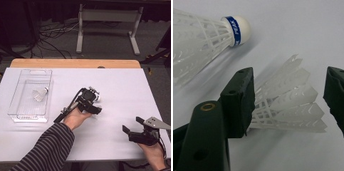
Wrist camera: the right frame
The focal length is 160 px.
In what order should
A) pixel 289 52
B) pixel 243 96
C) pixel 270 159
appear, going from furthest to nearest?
pixel 289 52 > pixel 270 159 > pixel 243 96

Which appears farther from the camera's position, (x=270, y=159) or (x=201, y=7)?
(x=201, y=7)

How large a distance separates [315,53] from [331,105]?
0.085 metres

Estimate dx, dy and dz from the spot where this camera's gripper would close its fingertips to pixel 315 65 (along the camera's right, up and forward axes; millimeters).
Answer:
(36, 24, 51)

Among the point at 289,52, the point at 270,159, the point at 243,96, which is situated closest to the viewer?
the point at 243,96

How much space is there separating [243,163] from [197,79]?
0.282 ft

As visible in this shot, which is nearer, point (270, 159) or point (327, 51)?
point (270, 159)

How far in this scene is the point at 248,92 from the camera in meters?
0.094

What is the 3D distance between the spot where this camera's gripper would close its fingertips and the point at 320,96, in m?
0.058

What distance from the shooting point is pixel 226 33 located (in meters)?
0.134

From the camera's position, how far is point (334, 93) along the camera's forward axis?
0.091m

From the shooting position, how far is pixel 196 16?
122 millimetres

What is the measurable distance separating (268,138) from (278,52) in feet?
0.285

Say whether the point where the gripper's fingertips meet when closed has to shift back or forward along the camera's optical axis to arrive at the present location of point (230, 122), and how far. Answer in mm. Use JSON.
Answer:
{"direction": "back", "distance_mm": 27}

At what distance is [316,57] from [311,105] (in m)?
0.096

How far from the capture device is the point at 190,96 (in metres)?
0.147

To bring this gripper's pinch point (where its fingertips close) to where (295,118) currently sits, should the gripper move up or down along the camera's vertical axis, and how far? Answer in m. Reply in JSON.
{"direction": "down", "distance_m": 0.019}

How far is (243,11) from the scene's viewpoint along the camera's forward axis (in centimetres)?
17.2

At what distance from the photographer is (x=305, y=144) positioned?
13.9cm

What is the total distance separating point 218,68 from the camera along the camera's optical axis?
15.5 centimetres

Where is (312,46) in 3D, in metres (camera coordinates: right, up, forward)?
(0.060, 0.044, 0.166)

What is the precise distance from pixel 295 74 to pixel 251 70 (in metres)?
0.036

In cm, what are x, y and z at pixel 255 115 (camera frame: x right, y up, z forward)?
(-0.2, -1.9, 9.8)

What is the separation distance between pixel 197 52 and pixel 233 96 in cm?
5.7

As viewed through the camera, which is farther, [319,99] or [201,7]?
[201,7]

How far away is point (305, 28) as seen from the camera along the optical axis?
6.72 inches

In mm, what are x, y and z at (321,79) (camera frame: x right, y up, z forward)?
(67, 6, 156)
